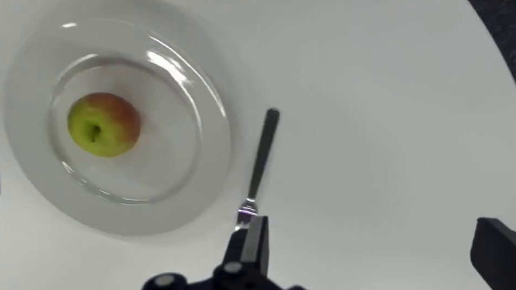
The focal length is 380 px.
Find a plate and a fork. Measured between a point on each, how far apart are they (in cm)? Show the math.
Plate: at (216, 151), depth ≈ 44.5 cm
Fork: at (262, 157), depth ≈ 46.5 cm
Offset in the image plane ≈ 5.4 cm
Depth offset = 46.5 − 44.5 = 2.0 cm
Total distance = √(offset in the image plane² + depth offset²) = √(5.4² + 2.0²) = 5.8 cm
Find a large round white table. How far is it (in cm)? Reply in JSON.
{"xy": [377, 124], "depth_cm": 45.5}
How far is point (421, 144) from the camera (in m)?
0.465
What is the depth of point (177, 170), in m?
0.464
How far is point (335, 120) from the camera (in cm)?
45.3
